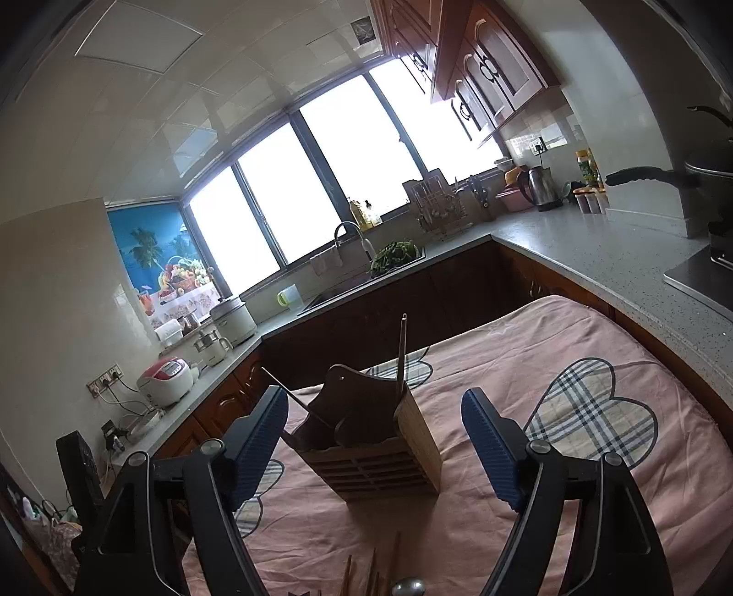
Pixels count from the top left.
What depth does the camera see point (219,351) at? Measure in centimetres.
153.4
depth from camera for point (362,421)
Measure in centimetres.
31.9
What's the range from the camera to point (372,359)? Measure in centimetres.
157.2
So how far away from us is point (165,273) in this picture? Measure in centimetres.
178.4
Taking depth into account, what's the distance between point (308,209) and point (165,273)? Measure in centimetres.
128.2
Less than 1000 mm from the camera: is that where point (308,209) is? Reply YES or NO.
NO
